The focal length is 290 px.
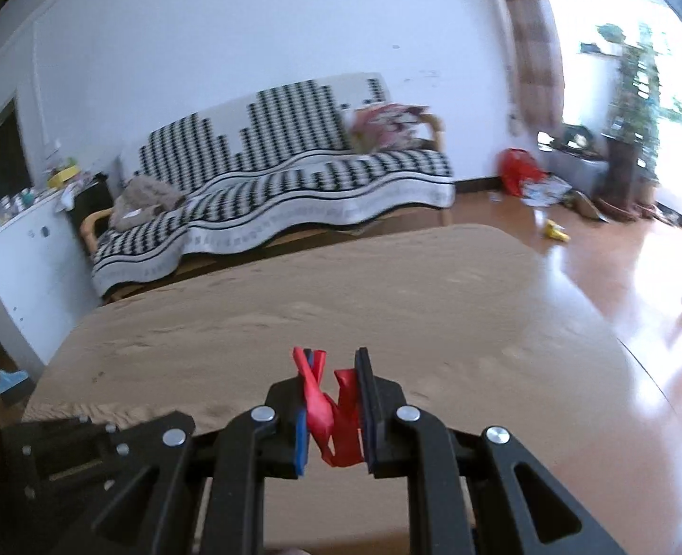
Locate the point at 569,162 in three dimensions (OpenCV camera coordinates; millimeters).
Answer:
(1914, -984, 1727)

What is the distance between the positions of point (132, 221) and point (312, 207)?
0.898 metres

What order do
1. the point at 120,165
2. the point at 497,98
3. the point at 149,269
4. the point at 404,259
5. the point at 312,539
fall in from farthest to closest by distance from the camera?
the point at 497,98 > the point at 120,165 > the point at 149,269 > the point at 404,259 > the point at 312,539

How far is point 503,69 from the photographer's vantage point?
5.041 feet

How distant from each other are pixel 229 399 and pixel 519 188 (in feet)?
7.629

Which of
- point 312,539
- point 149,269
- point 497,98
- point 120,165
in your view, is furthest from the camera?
point 497,98

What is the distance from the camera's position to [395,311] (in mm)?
429

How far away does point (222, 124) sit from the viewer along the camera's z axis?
1347mm

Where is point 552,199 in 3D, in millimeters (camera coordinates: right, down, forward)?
(1654, -628, 1778)

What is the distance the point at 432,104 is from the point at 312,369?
2.053m

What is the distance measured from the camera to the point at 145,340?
471 mm

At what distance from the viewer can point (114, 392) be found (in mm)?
359

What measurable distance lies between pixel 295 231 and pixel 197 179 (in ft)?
2.476

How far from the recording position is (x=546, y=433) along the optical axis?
22.0 cm

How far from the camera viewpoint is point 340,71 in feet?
4.750

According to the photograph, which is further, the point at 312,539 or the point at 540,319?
the point at 540,319

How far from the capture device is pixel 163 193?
1.270 meters

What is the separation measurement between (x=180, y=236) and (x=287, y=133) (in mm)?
799

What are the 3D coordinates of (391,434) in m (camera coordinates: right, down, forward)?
(0.015, 0.046, 0.076)

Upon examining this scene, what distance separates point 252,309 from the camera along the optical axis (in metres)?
0.496

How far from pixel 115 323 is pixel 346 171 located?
93.9cm

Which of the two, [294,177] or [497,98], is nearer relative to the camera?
[294,177]

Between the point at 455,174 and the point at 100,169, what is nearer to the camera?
the point at 100,169
